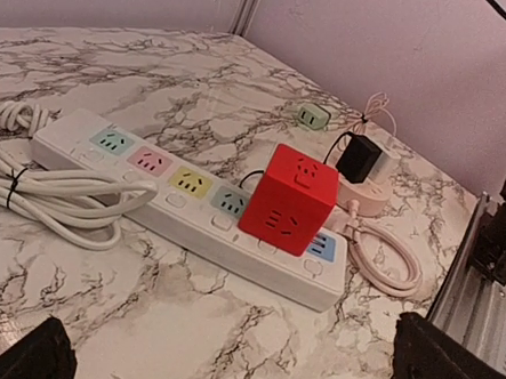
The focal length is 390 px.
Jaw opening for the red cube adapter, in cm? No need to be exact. Around 6 cm, I'd say.
